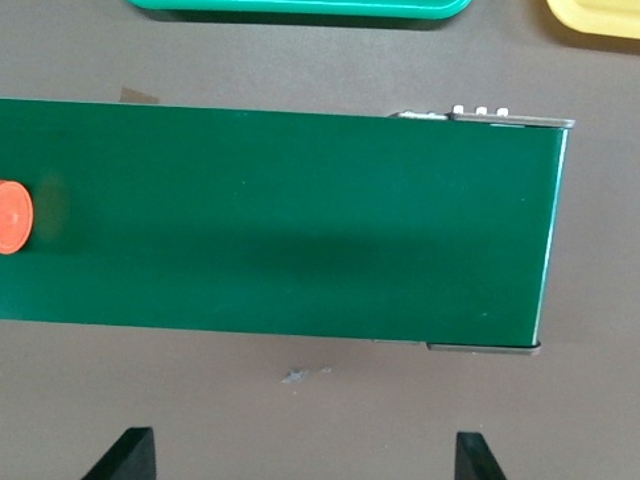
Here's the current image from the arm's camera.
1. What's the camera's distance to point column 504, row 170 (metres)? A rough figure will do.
0.33 metres, roughly.
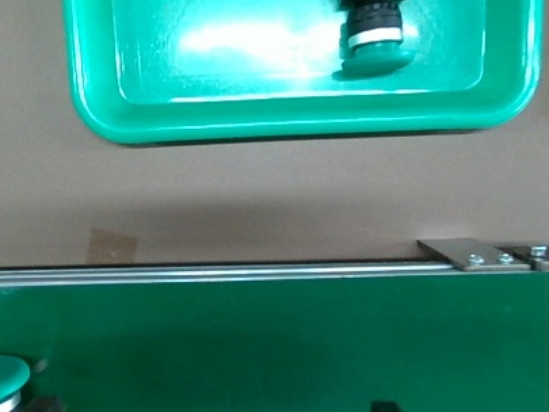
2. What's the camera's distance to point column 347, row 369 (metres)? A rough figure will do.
0.26 metres, roughly.
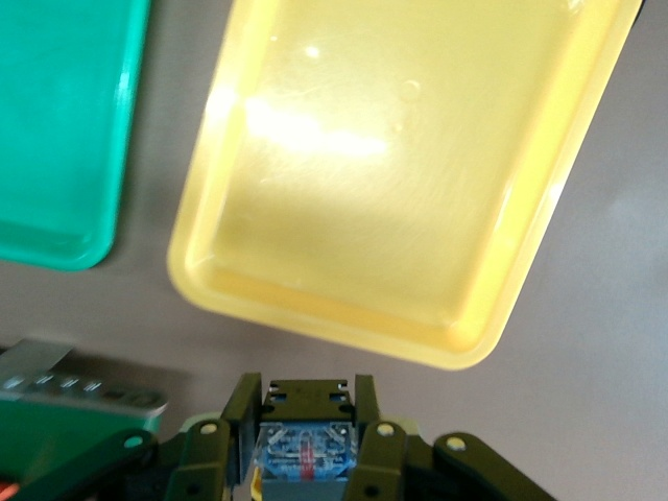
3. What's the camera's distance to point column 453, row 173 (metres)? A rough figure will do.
0.32 metres, roughly.
